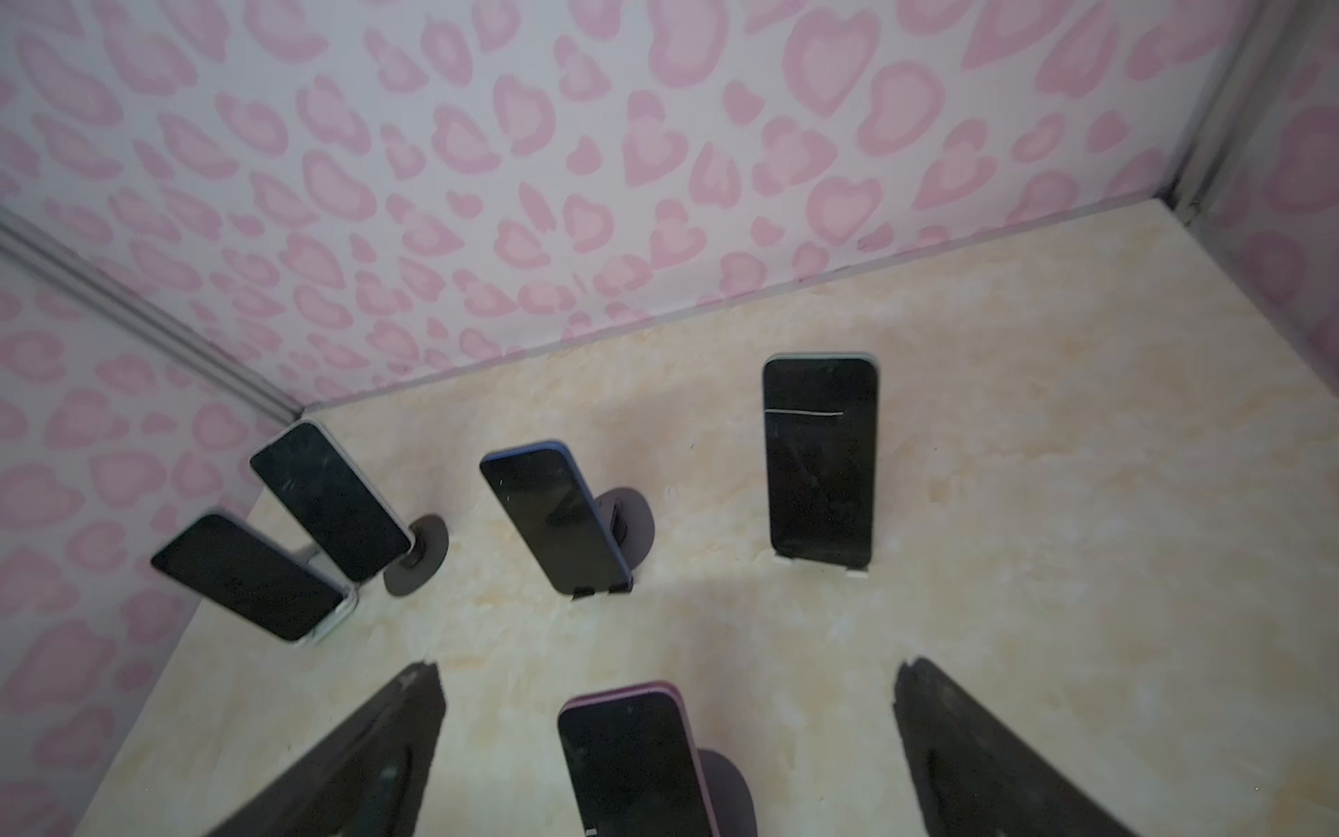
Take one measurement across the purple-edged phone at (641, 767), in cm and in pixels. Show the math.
True size ≈ 7.2 cm
Edges: (572, 785), (698, 754)
Size in the image = sqrt((698 - 572)^2 + (785 - 754)^2) = 130 px
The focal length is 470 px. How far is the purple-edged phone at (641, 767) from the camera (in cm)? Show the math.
Depth = focal length * true size / size in the image = 470 * 7.2 / 130 = 26.0 cm
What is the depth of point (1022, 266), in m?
0.44
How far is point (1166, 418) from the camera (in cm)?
33.1
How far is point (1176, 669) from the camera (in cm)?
26.5
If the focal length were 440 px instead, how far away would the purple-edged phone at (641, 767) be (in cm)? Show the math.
Depth = focal length * true size / size in the image = 440 * 7.2 / 130 = 24.4 cm
